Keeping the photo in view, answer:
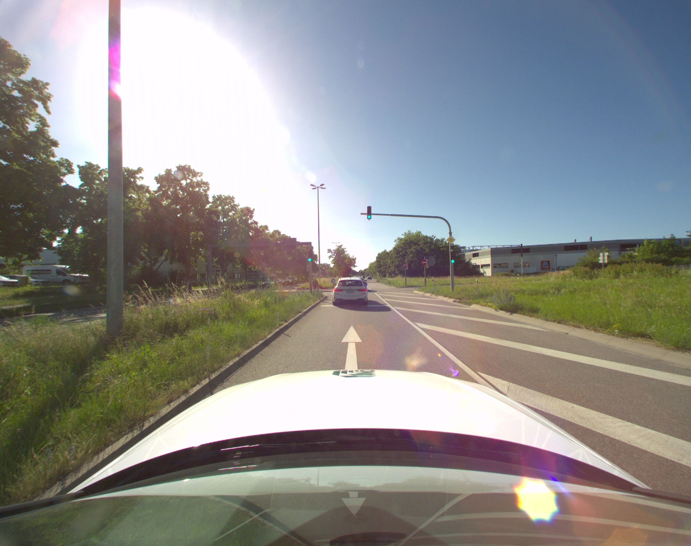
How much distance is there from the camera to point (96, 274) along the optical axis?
30.0 m

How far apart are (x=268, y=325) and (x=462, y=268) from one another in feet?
229

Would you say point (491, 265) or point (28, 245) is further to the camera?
point (491, 265)

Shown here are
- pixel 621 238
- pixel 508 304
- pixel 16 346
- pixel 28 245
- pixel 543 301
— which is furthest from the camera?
pixel 621 238

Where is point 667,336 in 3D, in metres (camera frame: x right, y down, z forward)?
(6.12, 1.23, 4.99)

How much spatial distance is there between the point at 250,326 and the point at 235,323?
0.63 meters

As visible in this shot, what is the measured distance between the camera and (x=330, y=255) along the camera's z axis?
7789cm

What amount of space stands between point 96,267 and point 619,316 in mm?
43189

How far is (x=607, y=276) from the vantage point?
16.3 m

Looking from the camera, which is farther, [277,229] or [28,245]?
[277,229]

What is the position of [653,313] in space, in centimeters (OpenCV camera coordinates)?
(759, 105, 648)

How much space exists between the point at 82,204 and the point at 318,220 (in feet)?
77.3

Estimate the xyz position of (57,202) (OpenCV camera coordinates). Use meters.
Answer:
(-19.94, -4.64, 17.59)

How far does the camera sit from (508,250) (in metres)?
68.1

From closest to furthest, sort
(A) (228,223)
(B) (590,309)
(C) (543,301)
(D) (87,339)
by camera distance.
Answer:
1. (D) (87,339)
2. (B) (590,309)
3. (C) (543,301)
4. (A) (228,223)

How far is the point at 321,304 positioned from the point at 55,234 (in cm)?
2112

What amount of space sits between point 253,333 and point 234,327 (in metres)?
0.45

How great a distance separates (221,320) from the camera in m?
6.23

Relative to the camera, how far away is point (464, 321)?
8.54 m

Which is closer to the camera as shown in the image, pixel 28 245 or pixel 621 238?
pixel 28 245

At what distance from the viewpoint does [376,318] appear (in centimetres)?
908

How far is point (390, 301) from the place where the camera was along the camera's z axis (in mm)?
15030

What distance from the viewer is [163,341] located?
190 inches
